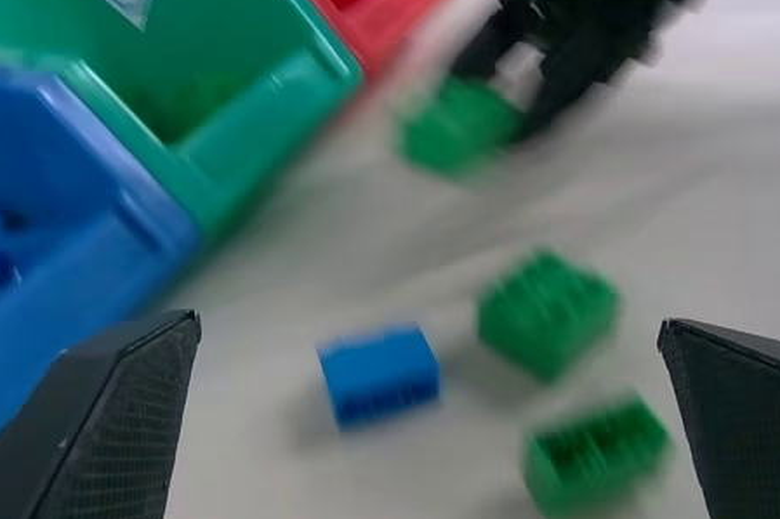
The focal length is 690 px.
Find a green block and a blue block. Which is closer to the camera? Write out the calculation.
Green block: pixel (471, 120), depth ≈ 27.8 cm
Blue block: pixel (386, 372), depth ≈ 19.5 cm
Comparison: 19.5 < 27.8
Closer: blue block
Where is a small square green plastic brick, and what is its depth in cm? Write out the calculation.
Pixel: (544, 315)
Edge pixels: (501, 353), (592, 272)
Size in the image = sqrt((592 - 501)^2 + (353 - 272)^2) = 122 px
Real size ≈ 3.7 cm
Depth = focal length * real size / size in the image = 690 * 3.7 / 122 = 20.9 cm
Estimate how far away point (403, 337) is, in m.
0.204
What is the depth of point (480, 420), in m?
0.201
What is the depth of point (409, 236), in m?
0.266
